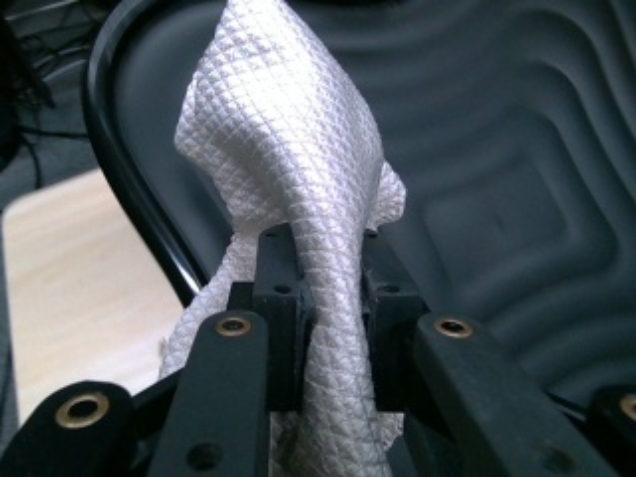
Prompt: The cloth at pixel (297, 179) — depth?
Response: The camera sees the cloth at pixel (297, 179) at a depth of 9.1 cm.

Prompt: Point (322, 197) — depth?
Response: The camera sees point (322, 197) at a depth of 9.1 cm.

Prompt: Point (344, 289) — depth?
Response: The camera sees point (344, 289) at a depth of 8.6 cm.

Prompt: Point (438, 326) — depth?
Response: The camera sees point (438, 326) at a depth of 7.5 cm.

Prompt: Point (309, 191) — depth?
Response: The camera sees point (309, 191) at a depth of 9.1 cm.

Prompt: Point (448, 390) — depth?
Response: The camera sees point (448, 390) at a depth of 6.3 cm.

